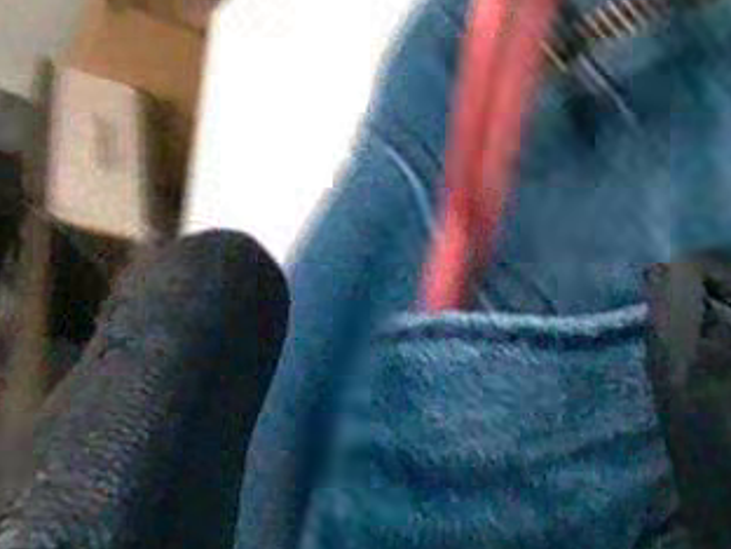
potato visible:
false
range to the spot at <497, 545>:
0.112 metres
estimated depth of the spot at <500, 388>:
0.115 metres
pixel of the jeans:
<605, 439>
